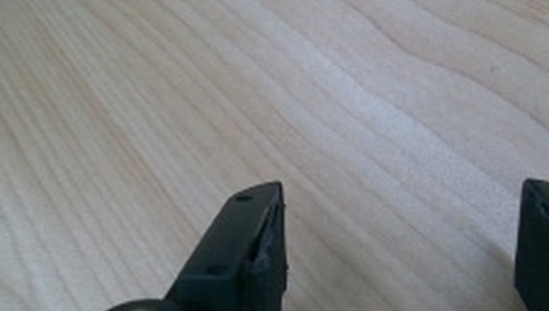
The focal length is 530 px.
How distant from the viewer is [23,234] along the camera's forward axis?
0.13m

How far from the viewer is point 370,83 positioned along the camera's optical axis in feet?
0.44

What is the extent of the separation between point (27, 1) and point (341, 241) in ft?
0.40

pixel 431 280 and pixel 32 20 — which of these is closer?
pixel 431 280

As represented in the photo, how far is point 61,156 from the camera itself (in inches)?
5.56

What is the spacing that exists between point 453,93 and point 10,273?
0.11 meters

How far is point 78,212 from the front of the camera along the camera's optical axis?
13.2 centimetres

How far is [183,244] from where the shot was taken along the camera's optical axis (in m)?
0.12

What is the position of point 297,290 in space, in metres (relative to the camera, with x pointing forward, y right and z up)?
(0.112, 0.005, -0.029)

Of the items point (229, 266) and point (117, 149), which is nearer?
point (229, 266)

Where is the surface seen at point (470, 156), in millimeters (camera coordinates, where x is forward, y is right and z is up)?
(118, 46, 0)

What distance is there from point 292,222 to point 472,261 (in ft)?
0.13

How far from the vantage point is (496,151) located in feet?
0.38

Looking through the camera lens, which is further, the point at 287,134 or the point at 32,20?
the point at 32,20

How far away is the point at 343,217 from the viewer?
118 mm

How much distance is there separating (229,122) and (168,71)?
2.5 cm

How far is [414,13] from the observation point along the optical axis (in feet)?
0.46

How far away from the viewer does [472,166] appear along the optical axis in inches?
4.59

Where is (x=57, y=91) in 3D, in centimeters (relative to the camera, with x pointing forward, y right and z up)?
(15.2, -5.7, 1.7)

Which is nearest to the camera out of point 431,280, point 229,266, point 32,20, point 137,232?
point 229,266

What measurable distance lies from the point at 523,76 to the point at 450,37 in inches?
0.86

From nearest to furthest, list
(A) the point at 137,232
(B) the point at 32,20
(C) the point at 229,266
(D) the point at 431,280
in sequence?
(C) the point at 229,266, (D) the point at 431,280, (A) the point at 137,232, (B) the point at 32,20
